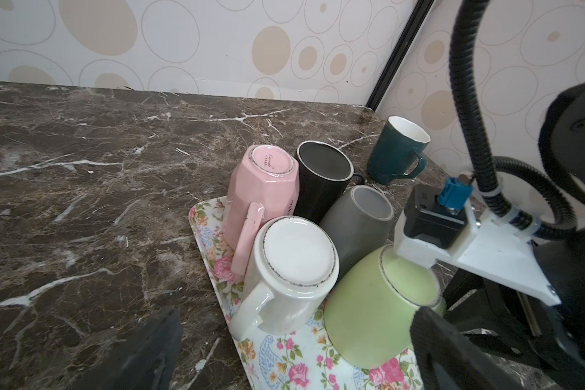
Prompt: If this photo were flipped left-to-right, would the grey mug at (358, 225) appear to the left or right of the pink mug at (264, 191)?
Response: Left

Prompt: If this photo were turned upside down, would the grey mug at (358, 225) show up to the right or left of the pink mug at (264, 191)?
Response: Left

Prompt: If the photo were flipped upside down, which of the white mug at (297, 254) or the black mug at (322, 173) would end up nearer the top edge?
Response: The white mug

